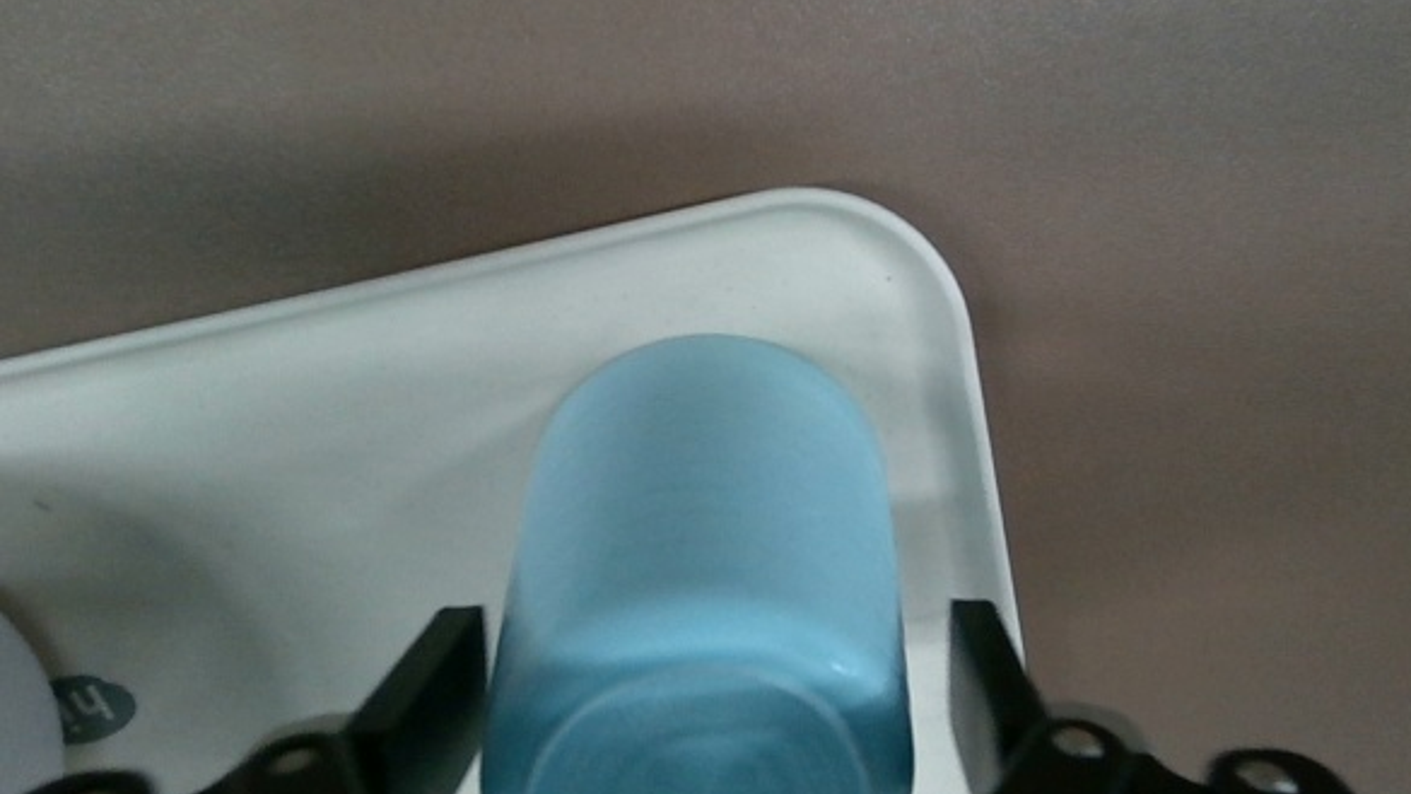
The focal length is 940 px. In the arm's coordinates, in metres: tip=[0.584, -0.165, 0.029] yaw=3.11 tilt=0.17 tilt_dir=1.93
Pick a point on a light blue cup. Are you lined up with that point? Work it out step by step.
Light blue cup: at (700, 674)
Going straight down, the gripper lands at: (719, 527)
Error right in the image ≈ -0.002 m
Error up in the image ≈ 0.029 m, after correcting for the viewing angle (in raw pixels, the point is below the landing spot)
Image right, in the arm's axes = (cos(yaw), sin(yaw)) = (cos(3.11), sin(3.11)) = (-1.000, 0.032)
Image up, in the arm's axes = (-sin(yaw), cos(yaw)) = (-0.032, -1.000)
Move = error right × image right + error up × image up = -0.002 × (-1.000, 0.032) + 0.029 × (-0.032, -1.000) = (0.001, -0.029) m
Target = tip + move = (0.584, -0.165) + (0.001, -0.029) = (0.585, -0.194) m
Distance to move = √(0.001² + (-0.029)²) = 0.029 m
Lined up (within 0.02 m)? 0.029 ≥ 0.02, so no
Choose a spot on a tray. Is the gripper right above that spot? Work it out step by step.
Tray: at (249, 498)
Going straight down, the gripper lands at: (719, 527)
Error right in the image ≈ -0.096 m
Error up in the image ≈ 0.013 m
Image right, in the arm's axes = (cos(yaw), sin(yaw)) = (cos(3.11), sin(3.11)) = (-1.000, 0.032)
Image up, in the arm's axes = (-sin(yaw), cos(yaw)) = (-0.032, -1.000)
Move = error right × image right + error up × image up = -0.096 × (-1.000, 0.032) + 0.013 × (-0.032, -1.000) = (0.096, -0.016) m
Target = tip + move = (0.584, -0.165) + (0.096, -0.016) = (0.680, -0.181) m
Distance to move = √(0.096² + (-0.016)²) = 0.097 m
Lined up (within 0.02 m)? 0.097 ≥ 0.02, so no
